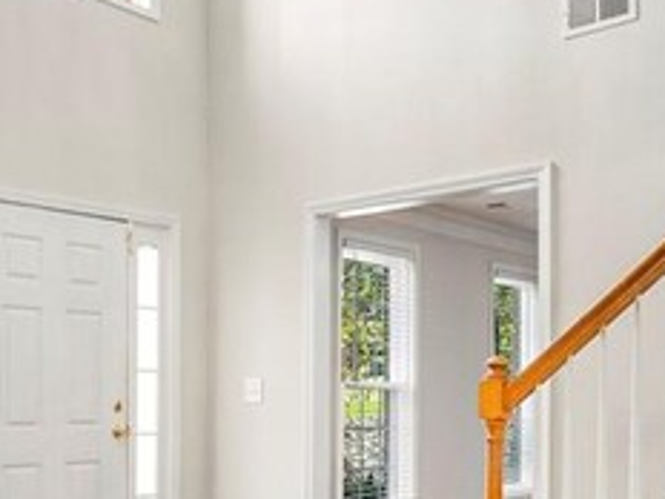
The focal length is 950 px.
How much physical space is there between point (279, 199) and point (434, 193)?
972 mm

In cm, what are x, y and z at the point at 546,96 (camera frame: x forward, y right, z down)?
(423, 87, -61)

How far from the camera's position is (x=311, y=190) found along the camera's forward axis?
5.04 meters

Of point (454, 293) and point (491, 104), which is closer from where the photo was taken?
point (491, 104)

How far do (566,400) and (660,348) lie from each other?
1.39ft

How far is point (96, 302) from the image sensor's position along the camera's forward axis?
486 centimetres

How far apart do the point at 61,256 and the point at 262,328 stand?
1.14 meters

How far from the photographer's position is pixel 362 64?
16.1 feet

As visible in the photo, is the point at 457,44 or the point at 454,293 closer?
the point at 457,44

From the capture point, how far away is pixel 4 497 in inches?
171

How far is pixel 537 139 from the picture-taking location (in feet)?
13.9

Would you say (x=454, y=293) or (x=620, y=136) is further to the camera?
(x=454, y=293)

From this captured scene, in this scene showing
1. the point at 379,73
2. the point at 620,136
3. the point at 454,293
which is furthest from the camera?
the point at 454,293

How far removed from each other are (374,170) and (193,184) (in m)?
1.17

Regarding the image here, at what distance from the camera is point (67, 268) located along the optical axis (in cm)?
475

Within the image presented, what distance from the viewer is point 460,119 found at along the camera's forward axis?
177 inches

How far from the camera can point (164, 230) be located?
525 centimetres

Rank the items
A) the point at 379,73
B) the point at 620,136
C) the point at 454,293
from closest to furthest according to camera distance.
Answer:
the point at 620,136, the point at 379,73, the point at 454,293

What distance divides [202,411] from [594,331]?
2958 mm

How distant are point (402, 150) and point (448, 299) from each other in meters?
2.61

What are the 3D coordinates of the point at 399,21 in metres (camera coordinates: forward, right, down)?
(4.78, 0.30, -1.05)

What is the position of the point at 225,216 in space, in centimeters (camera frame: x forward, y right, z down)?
(541, -62, -17)

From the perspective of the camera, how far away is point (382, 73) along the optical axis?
4821 mm
